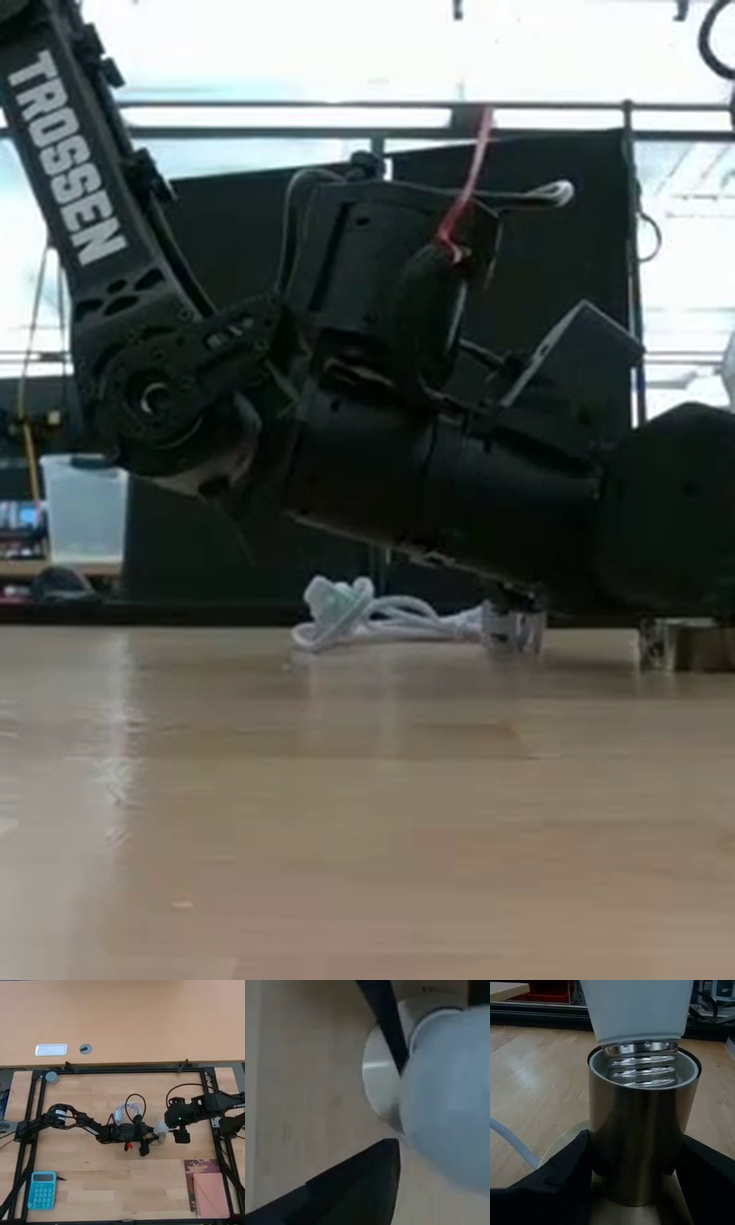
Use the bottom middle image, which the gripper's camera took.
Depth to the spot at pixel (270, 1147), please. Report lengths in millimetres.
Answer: 251 mm.
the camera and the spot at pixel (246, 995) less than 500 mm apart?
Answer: Yes.
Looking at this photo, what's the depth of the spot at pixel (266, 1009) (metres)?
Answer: 0.257 m.
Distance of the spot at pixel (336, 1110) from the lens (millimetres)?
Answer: 247 mm.
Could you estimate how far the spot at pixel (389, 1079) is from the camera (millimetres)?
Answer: 238 mm.
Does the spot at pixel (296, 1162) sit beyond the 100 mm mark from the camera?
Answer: Yes.
